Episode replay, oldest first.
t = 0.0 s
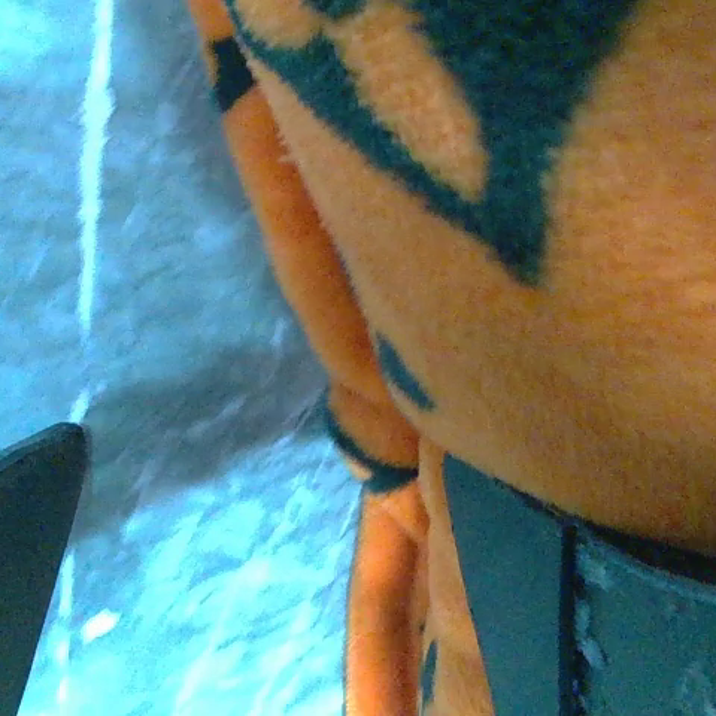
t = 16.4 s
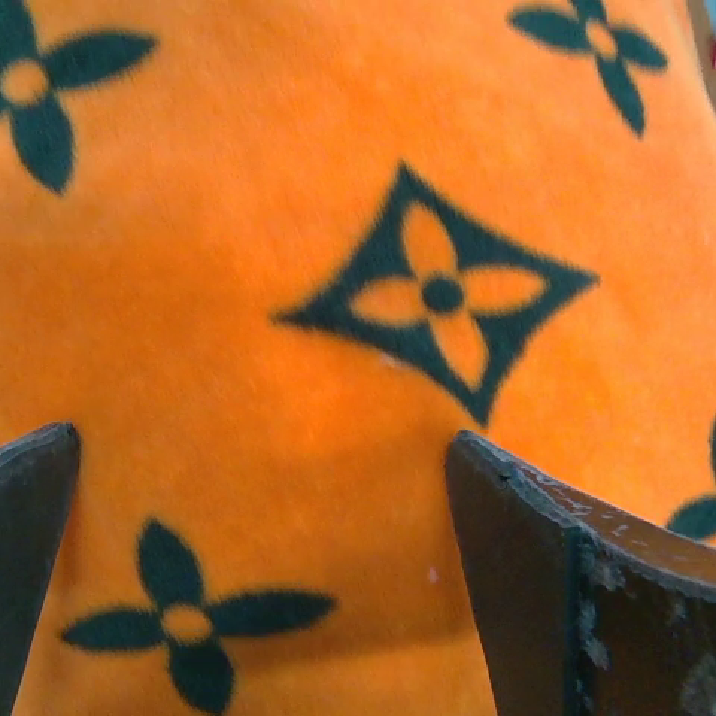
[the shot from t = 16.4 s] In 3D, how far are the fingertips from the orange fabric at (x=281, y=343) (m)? 0.022 m.
